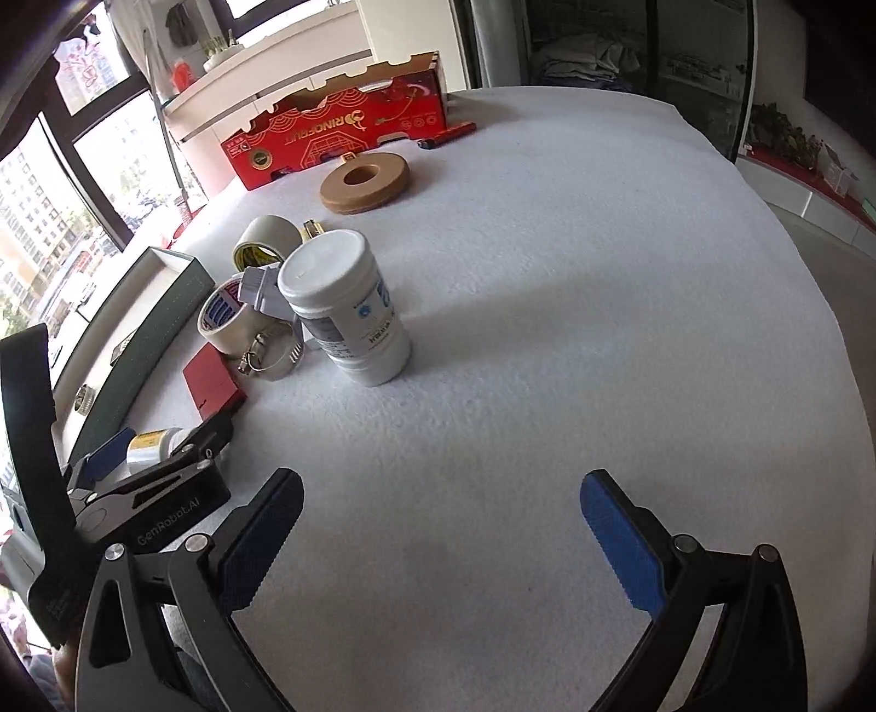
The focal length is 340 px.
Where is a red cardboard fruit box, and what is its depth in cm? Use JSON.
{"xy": [360, 112], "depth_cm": 29.3}
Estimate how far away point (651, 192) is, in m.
0.215
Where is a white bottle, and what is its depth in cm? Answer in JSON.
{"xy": [333, 282], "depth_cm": 11.0}
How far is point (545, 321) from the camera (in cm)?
16.9
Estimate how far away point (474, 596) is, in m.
0.111
